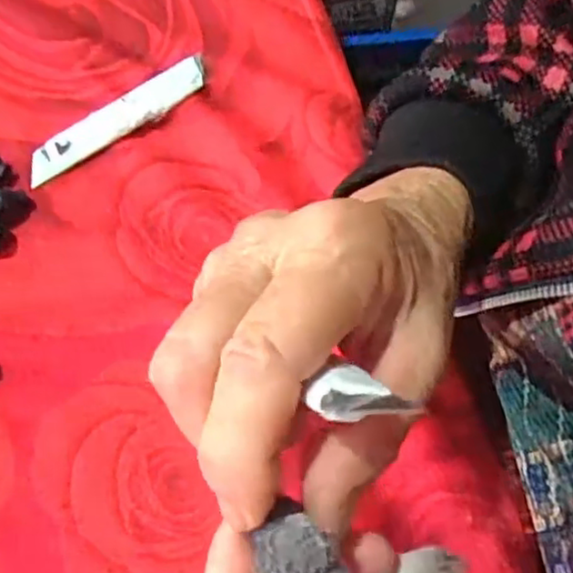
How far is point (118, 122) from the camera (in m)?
0.34
